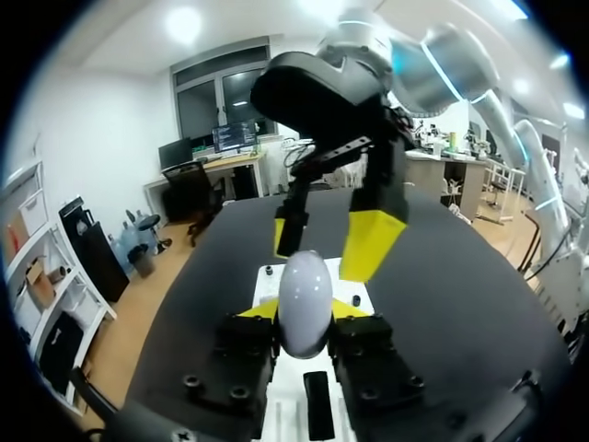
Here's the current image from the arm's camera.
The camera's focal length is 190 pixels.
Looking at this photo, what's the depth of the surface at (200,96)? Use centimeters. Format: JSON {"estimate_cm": 219.1}
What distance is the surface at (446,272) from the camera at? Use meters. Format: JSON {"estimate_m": 0.252}
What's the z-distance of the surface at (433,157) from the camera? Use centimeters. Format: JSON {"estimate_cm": 122.6}
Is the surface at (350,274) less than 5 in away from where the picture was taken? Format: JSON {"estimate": true}
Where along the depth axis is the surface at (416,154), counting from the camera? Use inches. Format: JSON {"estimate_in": 49.8}
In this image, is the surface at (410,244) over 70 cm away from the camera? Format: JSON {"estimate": false}
